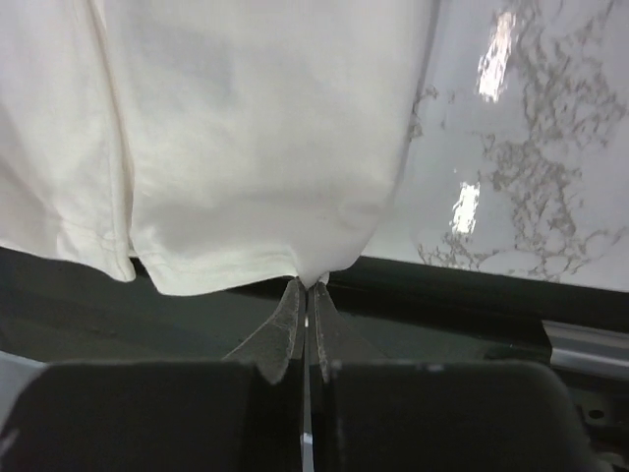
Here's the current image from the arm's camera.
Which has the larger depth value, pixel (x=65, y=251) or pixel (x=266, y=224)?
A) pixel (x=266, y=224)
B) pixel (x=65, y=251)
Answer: B) pixel (x=65, y=251)
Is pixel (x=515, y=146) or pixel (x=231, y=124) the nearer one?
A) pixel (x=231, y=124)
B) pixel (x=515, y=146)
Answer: B) pixel (x=515, y=146)
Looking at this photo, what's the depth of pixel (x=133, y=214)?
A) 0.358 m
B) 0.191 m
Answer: B) 0.191 m
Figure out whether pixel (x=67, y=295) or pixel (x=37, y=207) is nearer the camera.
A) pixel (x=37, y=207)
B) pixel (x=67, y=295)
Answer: A) pixel (x=37, y=207)
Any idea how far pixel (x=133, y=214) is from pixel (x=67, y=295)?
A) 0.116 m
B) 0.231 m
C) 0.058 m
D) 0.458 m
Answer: A) 0.116 m
